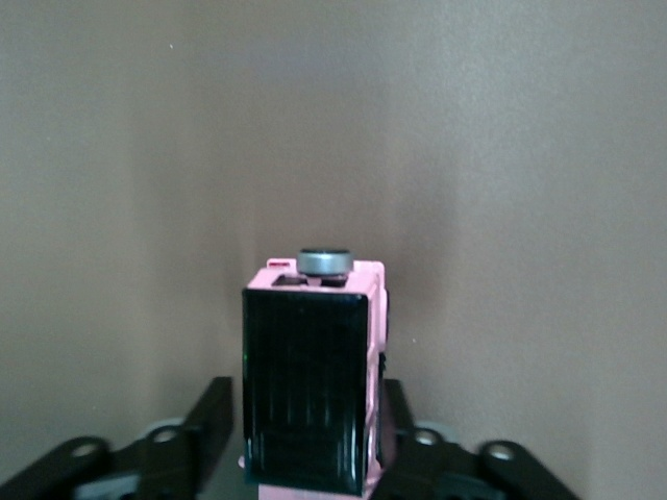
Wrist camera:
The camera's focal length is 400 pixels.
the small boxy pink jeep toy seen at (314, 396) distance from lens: 12.6 centimetres
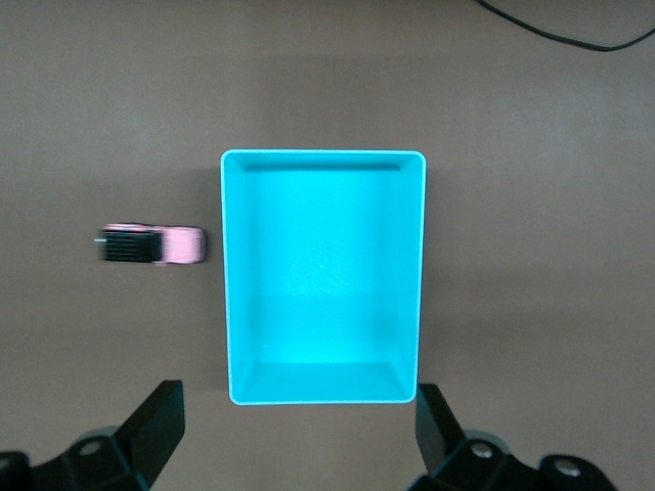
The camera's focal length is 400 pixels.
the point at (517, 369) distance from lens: 61.4 centimetres
